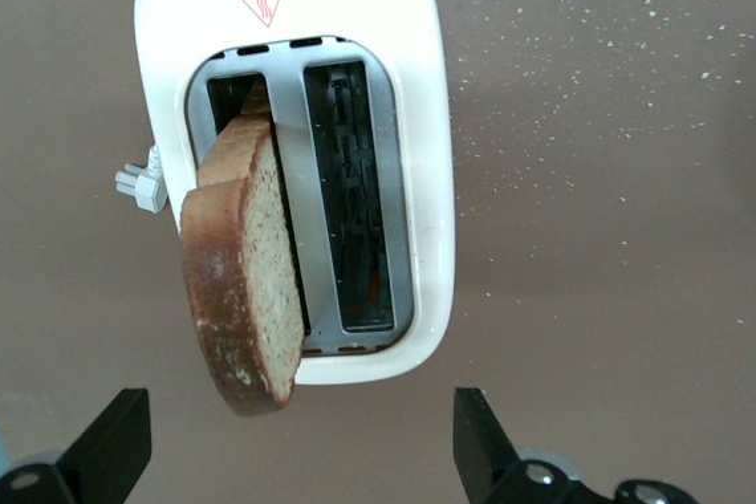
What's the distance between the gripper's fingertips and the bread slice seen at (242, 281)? 4.2 cm
